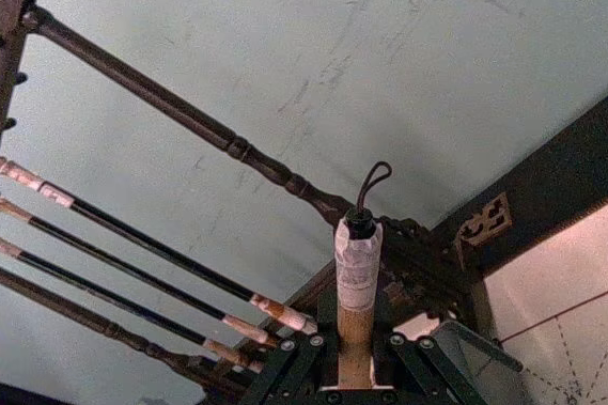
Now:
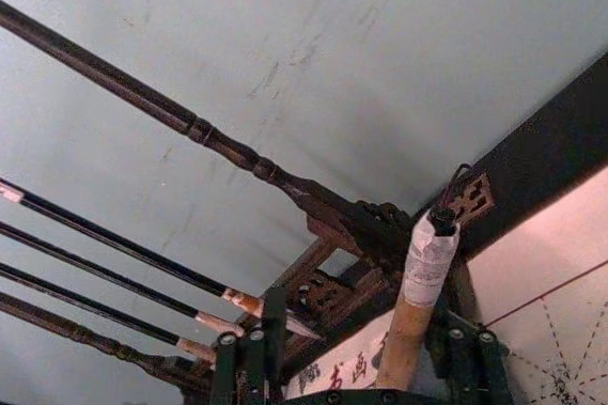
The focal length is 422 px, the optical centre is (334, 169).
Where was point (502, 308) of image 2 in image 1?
[518, 325]
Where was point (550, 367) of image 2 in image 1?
[563, 384]
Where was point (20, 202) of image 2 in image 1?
[70, 207]
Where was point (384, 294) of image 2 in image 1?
[403, 306]
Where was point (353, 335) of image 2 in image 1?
hidden
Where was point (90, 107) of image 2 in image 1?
[129, 116]
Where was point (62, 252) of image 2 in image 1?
[103, 253]
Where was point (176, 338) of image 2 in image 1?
[202, 338]
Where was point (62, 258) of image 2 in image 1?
[102, 258]
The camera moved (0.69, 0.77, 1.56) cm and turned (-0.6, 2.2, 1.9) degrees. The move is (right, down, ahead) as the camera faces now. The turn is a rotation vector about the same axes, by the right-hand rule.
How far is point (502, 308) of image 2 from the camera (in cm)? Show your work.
In image 1: (518, 325)
Lens distortion: small
With the camera's turn undone = (518, 325) rotated by (0.6, -2.2, -1.9) degrees = (503, 312)
Disparity in y = 312 - 308 = 4 px, too small to triangulate
Estimated depth ~ 25.3 cm
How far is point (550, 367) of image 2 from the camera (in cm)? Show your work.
In image 1: (563, 384)
Lens distortion: small
With the camera's turn undone = (563, 384) rotated by (0.6, -2.2, -1.9) degrees = (548, 367)
Disparity in x = 548 - 550 = -2 px, too small to triangulate
Estimated depth ~ 20.9 cm
